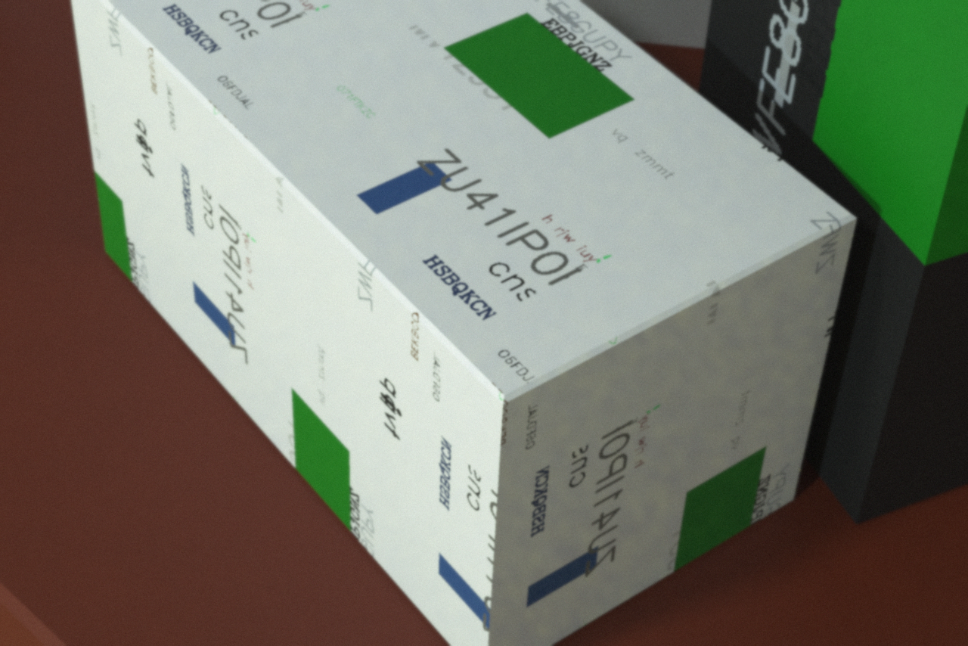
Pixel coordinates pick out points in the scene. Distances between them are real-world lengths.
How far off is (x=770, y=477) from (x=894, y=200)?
6.4 cm

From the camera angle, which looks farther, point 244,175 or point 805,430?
point 805,430

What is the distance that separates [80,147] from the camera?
45.1 cm

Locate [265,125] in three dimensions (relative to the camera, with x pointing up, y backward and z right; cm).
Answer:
(3.4, -34.2, -3.8)

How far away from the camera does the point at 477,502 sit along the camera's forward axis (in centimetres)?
32.0

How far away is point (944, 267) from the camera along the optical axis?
1.095 ft

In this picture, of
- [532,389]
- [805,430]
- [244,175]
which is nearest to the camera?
[532,389]

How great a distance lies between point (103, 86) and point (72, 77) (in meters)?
0.089

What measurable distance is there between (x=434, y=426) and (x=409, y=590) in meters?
0.051

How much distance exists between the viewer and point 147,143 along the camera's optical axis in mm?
377

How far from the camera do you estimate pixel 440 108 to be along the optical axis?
347 mm

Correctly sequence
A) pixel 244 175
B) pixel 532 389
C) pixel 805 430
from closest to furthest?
1. pixel 532 389
2. pixel 244 175
3. pixel 805 430

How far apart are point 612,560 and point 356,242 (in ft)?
0.251

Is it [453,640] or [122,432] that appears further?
[122,432]

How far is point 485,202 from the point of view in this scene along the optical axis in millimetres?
329

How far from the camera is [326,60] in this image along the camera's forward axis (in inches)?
13.99

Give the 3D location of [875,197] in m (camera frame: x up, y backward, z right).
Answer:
(0.022, -0.339, 0.067)

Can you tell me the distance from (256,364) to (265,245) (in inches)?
1.43

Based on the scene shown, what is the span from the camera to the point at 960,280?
0.338m

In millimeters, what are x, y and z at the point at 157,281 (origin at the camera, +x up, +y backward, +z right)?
(8, -406, -67)

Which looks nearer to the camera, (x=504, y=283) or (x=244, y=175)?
(x=504, y=283)

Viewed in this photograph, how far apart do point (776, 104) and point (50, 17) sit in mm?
206

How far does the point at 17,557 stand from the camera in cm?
36.7
